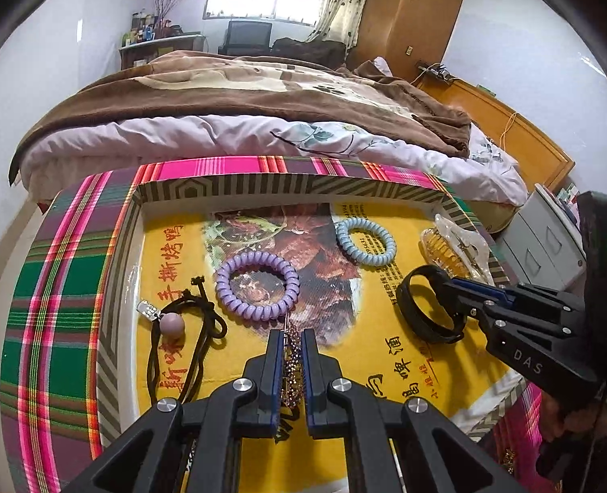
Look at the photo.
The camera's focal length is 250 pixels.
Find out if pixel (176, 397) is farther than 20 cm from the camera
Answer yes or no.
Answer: no
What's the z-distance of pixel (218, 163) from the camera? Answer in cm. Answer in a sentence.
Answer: The distance from the camera to pixel (218, 163) is 25.7 cm.
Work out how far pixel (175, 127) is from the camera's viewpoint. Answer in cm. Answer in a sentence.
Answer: Relative to the camera, pixel (175, 127) sits at a depth of 42.5 cm.
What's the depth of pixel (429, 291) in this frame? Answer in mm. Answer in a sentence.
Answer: Pixel (429, 291) sits 192 mm from the camera.
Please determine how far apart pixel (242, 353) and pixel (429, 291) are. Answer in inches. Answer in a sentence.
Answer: Pixel (242, 353) and pixel (429, 291) sit about 6.3 in from each other.
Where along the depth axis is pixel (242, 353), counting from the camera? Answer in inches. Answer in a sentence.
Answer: From the lens, pixel (242, 353) is about 5.0 in away.
